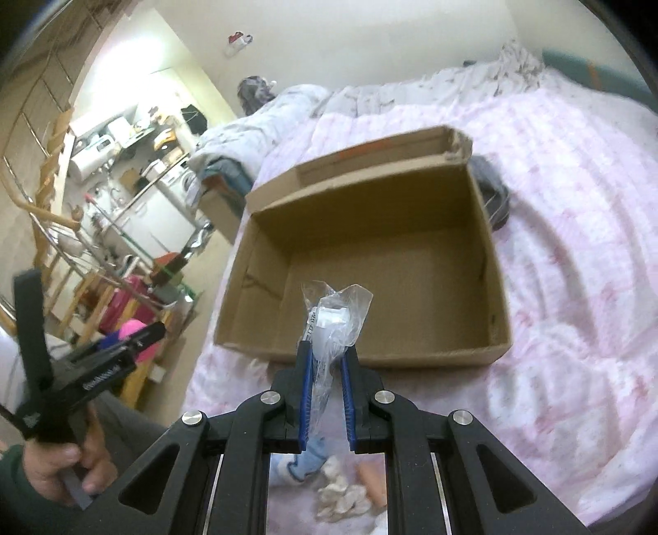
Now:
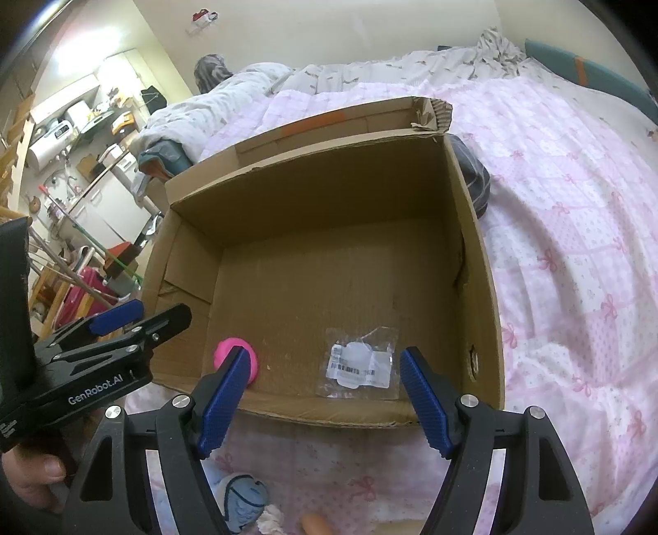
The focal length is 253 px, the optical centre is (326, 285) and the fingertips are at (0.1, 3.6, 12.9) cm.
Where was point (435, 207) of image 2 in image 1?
[464, 220]
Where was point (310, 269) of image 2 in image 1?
[367, 269]
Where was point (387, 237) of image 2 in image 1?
[427, 243]
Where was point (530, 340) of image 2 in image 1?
[543, 320]
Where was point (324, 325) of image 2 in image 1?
[380, 311]
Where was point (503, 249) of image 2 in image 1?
[521, 250]
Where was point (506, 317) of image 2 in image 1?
[523, 302]
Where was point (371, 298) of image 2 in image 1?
[416, 290]
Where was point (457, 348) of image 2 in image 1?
[484, 322]
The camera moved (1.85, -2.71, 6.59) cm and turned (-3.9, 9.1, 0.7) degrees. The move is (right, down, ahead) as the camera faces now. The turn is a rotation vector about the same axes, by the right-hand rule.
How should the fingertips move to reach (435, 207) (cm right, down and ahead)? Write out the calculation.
Match in image 1: (464, 220)
Lens distortion: too large to triangulate
Depth by eye ≈ 21.7 cm
Right of the camera ≈ 10.3 cm
Down from the camera ≈ -7.4 cm
Offset = (right, down, depth) − fingertips = (10.3, -7.4, 21.7) − (0.1, 3.6, 12.9) = (10.2, -11.0, 8.8) cm
Between the fingers? no
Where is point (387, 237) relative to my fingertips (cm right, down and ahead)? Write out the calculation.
Match in image 1: (427, 243)
Lens distortion: too large to triangulate
Depth by eye ≈ 24.3 cm
Right of the camera ≈ 6.0 cm
Down from the camera ≈ -4.7 cm
Offset = (right, down, depth) − fingertips = (6.0, -4.7, 24.3) − (0.1, 3.6, 12.9) = (5.9, -8.3, 11.4) cm
Between the fingers? no
